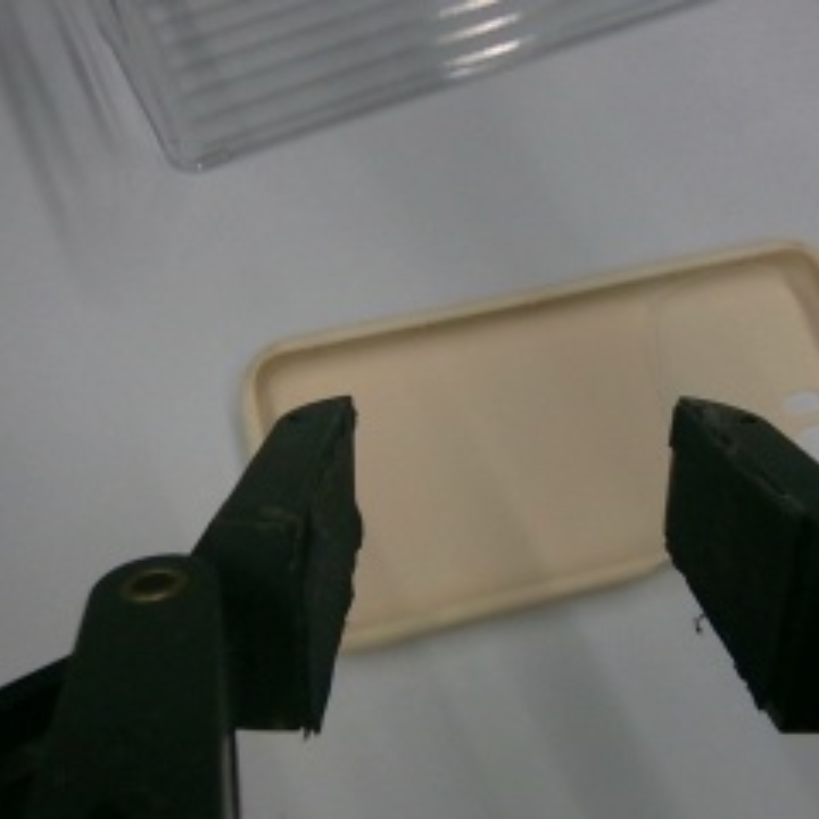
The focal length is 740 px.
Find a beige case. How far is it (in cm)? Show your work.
Pixel: (516, 387)
Edge pixels: (541, 291), (617, 578)
Apparent size = √((617 − 541)² + (578 − 291)²) = 297 px
Physical size ≈ 8.1 cm
Distance from the camera = focal length × physical size / apparent size = 740 × 8.1 / 297 = 20.2 cm
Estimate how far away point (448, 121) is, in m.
0.232
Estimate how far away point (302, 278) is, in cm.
21.3
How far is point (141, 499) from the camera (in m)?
0.190
